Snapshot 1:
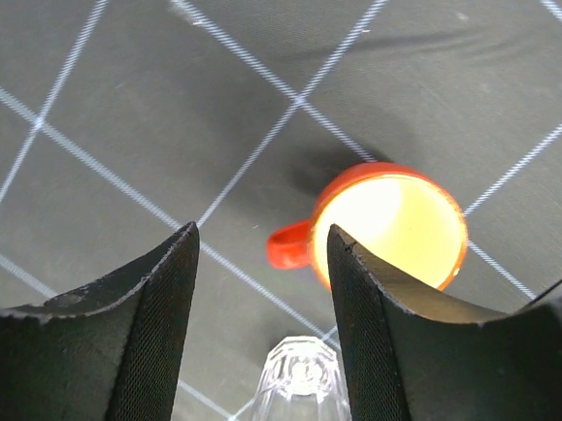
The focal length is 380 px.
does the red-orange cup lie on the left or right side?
right
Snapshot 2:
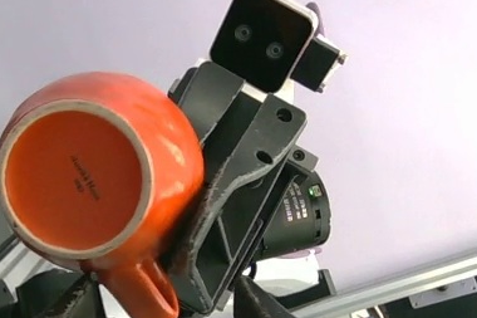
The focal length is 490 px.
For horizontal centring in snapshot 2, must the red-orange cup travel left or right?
right
